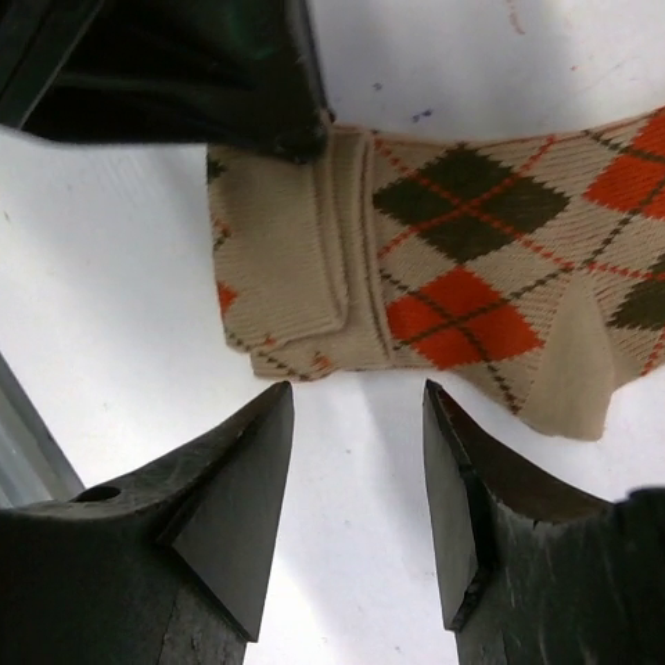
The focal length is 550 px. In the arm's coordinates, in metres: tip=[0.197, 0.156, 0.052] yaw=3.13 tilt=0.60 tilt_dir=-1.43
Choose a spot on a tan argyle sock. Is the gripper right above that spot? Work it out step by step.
Tan argyle sock: pixel (545, 269)
Spot straight below the gripper: (369, 362)
Error right in the image ≈ 0.055 m
Error up in the image ≈ 0.030 m
Image right, in the arm's axes = (cos(yaw), sin(yaw)) = (cos(3.13), sin(3.13)) = (-1.000, 0.012)
Image up, in the arm's axes = (-sin(yaw), cos(yaw)) = (-0.012, -1.000)
Move = error right × image right + error up × image up = 0.055 × (-1.000, 0.012) + 0.030 × (-0.012, -1.000) = (-0.055, -0.029) m
Target = tip + move = (0.197, 0.156) + (-0.055, -0.029) = (0.142, 0.127) m
Length of the move = √((-0.055)² + (-0.029)²) = 0.062 m
Lined up (within 0.02 m)? 0.062 ≥ 0.02, so no
